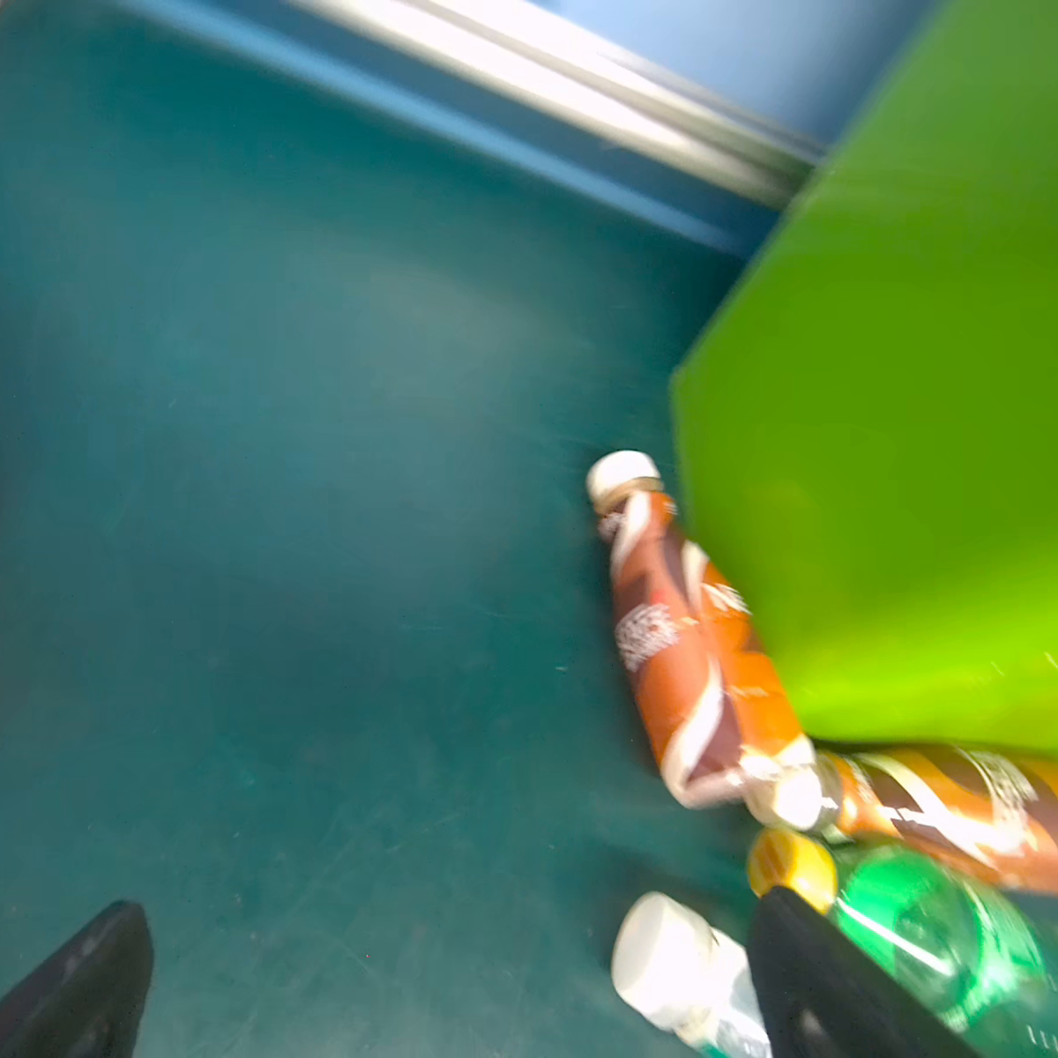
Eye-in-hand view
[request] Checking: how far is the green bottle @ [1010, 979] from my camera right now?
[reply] About 8.8 inches.
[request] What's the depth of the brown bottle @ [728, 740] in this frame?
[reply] 9.1 inches from the camera.
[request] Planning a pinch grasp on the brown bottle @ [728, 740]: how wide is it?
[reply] About 2.1 inches, judging by the image.
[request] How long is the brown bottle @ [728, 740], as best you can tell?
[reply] Looks like 6.2 inches.
